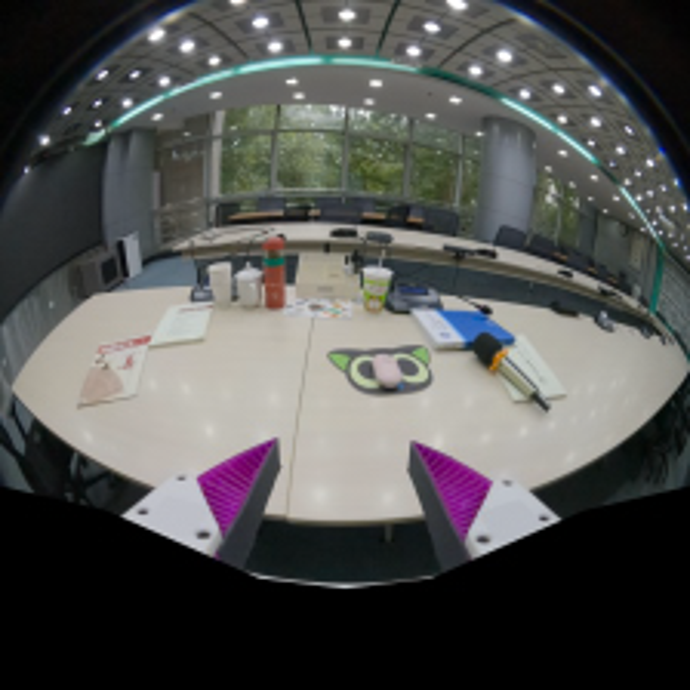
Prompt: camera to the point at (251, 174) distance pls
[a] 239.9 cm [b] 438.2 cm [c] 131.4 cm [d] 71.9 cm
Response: b

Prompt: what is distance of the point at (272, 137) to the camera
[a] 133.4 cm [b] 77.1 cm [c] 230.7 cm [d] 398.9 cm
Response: d

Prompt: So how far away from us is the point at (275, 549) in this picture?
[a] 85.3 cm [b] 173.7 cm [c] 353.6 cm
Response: a

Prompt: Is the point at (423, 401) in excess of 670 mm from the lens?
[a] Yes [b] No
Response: b

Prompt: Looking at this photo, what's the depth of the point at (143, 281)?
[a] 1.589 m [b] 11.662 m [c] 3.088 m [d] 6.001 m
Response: c

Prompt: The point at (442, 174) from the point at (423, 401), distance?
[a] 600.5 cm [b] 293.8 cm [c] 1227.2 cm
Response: a

